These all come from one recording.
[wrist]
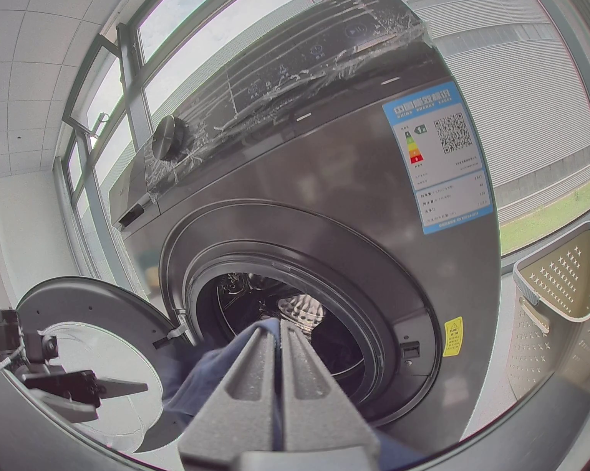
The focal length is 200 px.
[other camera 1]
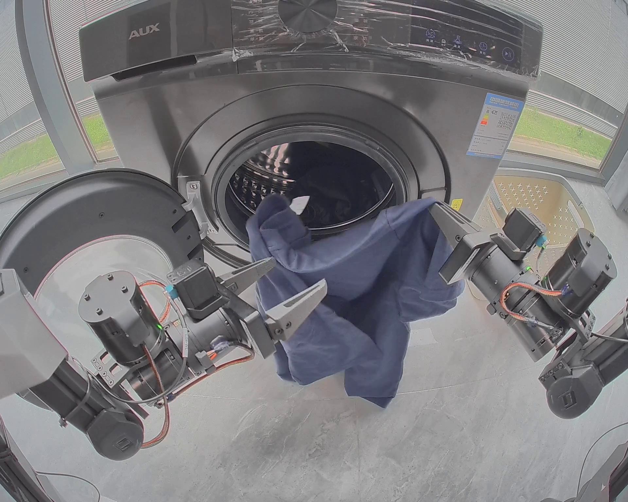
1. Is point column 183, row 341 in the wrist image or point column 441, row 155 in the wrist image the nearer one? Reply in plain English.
Point column 441, row 155 in the wrist image is closer to the camera.
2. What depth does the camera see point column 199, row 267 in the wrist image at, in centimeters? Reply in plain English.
I'd say 28 centimetres.
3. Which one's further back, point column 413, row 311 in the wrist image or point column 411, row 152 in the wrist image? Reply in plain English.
Point column 413, row 311 in the wrist image sits farther back.
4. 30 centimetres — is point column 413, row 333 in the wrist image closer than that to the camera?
Yes.
